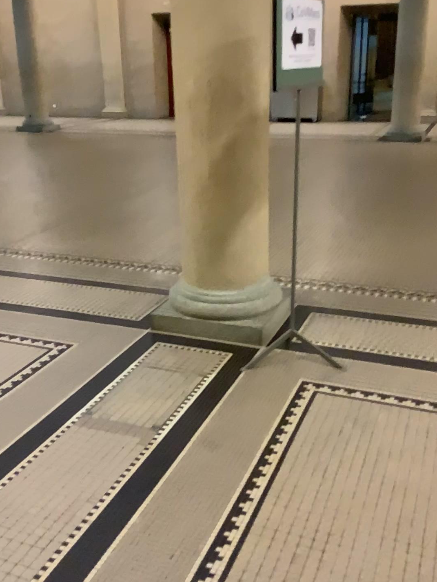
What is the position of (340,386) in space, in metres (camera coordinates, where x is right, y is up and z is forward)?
(0.61, -0.48, 3.24)

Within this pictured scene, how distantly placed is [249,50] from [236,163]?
1.93 ft

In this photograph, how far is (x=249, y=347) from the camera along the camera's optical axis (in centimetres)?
370

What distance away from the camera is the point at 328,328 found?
3.90 m

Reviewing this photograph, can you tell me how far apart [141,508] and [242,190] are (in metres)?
1.86

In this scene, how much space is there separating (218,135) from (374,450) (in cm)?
184

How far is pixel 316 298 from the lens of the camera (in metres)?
4.38

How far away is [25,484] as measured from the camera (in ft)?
8.35

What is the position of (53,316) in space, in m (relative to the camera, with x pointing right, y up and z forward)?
(-1.06, -0.16, 4.19)

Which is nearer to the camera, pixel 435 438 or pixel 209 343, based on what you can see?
pixel 435 438

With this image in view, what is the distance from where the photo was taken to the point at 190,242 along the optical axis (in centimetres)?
379

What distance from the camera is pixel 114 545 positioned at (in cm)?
222

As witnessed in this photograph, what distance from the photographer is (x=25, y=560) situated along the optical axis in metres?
2.15

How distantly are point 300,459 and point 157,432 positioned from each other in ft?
2.14

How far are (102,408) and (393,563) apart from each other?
4.99 ft

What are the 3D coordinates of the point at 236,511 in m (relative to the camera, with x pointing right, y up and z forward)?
(0.07, -0.80, 2.36)

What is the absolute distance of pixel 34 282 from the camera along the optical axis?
15.7 feet

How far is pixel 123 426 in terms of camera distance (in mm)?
2928

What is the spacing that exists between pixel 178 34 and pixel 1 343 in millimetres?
2013
